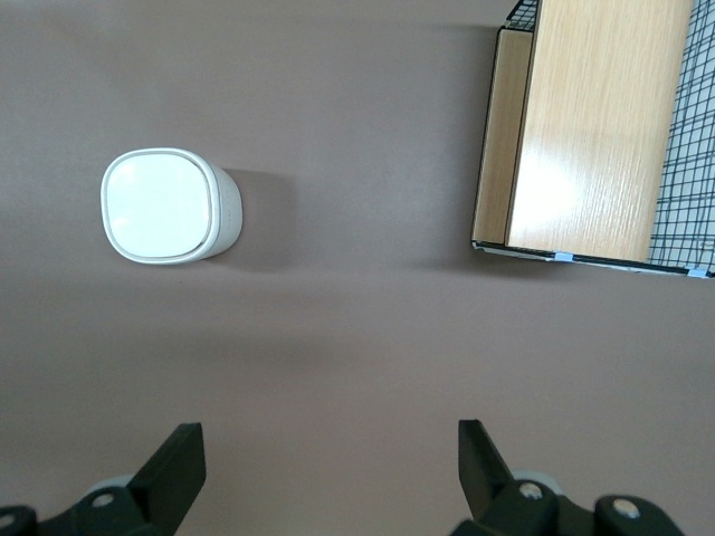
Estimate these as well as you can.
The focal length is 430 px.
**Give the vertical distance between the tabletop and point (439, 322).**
About 0.0 centimeters.

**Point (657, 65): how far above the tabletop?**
About 15.1 centimeters.

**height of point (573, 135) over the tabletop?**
About 15.1 centimeters.

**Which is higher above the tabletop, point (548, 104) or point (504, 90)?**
Point (548, 104).

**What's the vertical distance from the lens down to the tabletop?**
About 62.0 centimeters.

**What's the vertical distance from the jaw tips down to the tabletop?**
About 47.2 centimeters.

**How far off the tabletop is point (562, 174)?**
About 15.1 centimeters.

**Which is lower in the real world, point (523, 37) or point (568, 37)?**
Point (523, 37).

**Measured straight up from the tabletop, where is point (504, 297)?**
About 0.0 centimeters.

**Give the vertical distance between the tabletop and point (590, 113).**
About 15.1 centimeters.

